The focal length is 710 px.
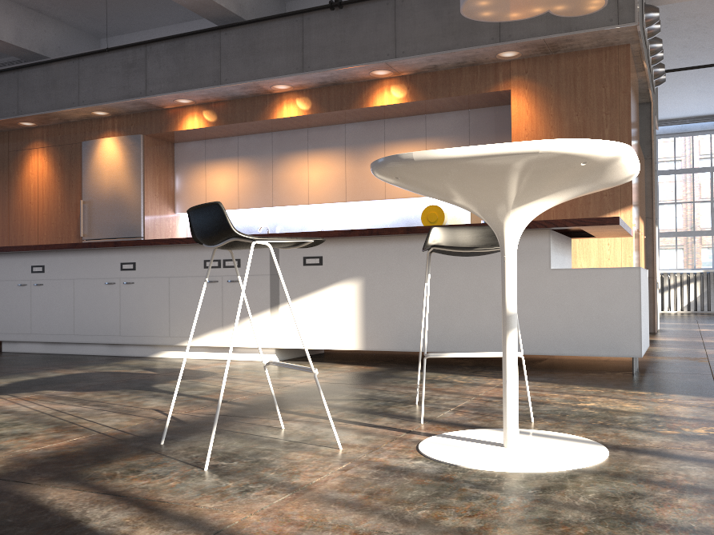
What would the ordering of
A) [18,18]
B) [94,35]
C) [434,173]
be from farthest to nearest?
[94,35] → [18,18] → [434,173]

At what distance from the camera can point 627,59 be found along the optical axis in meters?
6.30

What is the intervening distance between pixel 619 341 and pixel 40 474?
11.0 feet

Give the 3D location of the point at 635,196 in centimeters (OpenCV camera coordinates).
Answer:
(266, -68, 669)

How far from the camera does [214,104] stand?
27.0 feet

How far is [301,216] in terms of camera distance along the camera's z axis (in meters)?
8.60

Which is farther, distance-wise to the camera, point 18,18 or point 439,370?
point 18,18

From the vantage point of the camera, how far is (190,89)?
305 inches

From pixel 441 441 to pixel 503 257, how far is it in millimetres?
677

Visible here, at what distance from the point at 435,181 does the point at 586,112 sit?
4.78 meters

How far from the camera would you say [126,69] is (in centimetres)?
815

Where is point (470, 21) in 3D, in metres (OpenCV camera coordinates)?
(1.03, -2.23, 6.43)

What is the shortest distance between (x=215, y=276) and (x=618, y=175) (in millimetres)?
3902

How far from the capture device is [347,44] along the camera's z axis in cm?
696

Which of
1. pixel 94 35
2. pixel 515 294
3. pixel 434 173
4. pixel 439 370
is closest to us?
pixel 434 173

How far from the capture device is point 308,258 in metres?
5.23

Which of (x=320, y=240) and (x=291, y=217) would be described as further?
(x=291, y=217)

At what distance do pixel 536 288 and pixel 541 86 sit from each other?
284cm

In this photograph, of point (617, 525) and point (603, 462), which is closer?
point (617, 525)

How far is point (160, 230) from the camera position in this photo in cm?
886

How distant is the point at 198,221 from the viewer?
2.41 metres

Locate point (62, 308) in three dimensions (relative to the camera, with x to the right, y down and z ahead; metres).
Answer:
(-2.57, 0.36, 6.27)

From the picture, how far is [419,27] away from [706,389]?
4.34 meters
